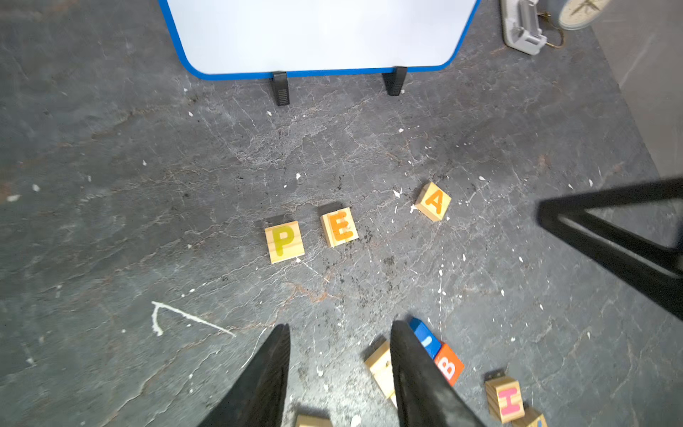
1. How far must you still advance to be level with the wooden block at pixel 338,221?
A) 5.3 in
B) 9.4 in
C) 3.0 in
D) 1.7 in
A)
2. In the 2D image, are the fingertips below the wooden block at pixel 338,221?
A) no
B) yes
B)
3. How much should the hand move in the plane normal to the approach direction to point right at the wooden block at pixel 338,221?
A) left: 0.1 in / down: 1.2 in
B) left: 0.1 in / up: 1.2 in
A)
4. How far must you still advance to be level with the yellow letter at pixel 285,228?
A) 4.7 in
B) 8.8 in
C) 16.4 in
A)
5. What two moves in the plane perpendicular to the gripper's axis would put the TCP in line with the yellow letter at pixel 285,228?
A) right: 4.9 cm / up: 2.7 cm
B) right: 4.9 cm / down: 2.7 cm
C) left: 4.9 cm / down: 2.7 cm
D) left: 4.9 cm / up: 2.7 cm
C)
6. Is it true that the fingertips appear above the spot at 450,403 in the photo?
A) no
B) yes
B)
